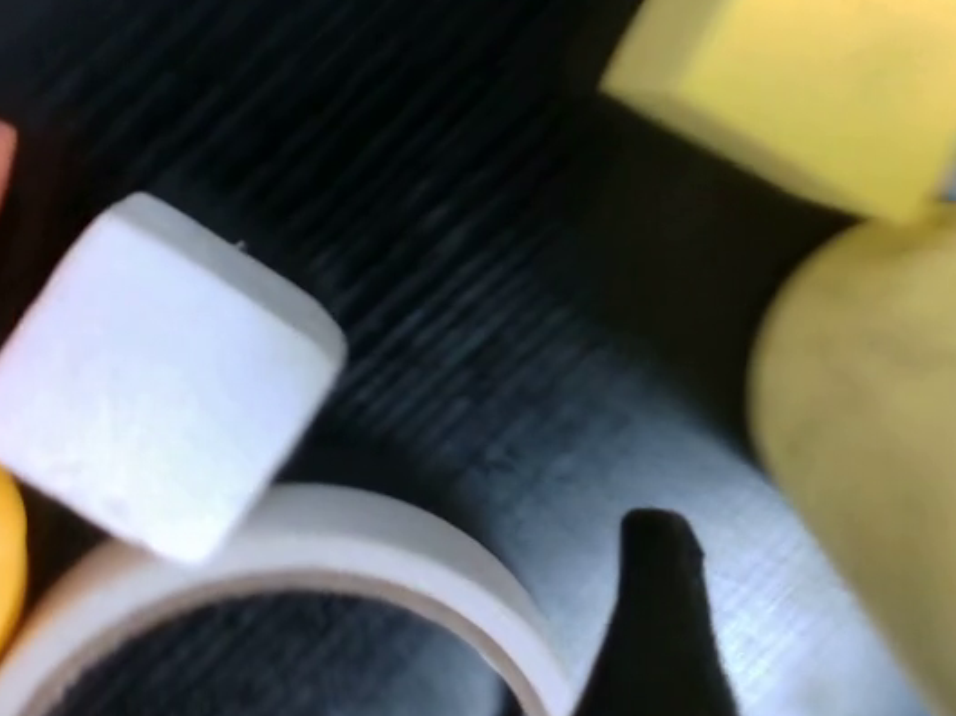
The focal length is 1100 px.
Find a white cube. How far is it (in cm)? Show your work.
Position in the image: (167, 369)
Edge pixels: (74, 509), (245, 253)
Size in the image = √((245 − 74)² + (509 − 253)²) = 308 px
True size ≈ 4.3 cm
Depth = focal length × true size ÷ size in the image = 1100 × 4.3 ÷ 308 = 15.4 cm
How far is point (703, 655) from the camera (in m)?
0.085
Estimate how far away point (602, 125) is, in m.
0.187
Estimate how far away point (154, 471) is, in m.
0.153
